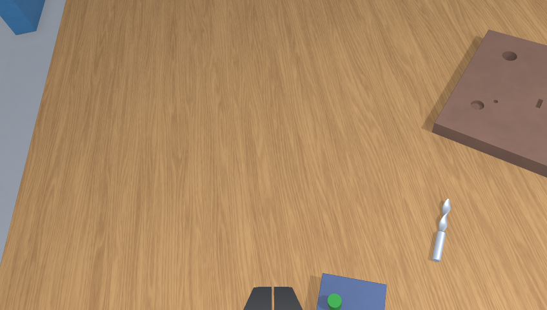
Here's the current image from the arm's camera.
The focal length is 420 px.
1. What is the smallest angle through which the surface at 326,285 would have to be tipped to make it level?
0 degrees.
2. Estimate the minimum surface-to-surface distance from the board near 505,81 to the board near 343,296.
20.5 centimetres.
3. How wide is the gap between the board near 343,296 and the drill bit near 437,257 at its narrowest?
5.8 centimetres.
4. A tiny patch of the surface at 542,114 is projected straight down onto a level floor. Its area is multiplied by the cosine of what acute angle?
0 degrees.
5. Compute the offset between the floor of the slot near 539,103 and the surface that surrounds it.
0.7 centimetres.
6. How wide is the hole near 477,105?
1.5 centimetres.
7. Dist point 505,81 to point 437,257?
25.2 centimetres.
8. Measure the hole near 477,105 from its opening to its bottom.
0.6 centimetres.
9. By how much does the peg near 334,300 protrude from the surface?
1.4 centimetres.
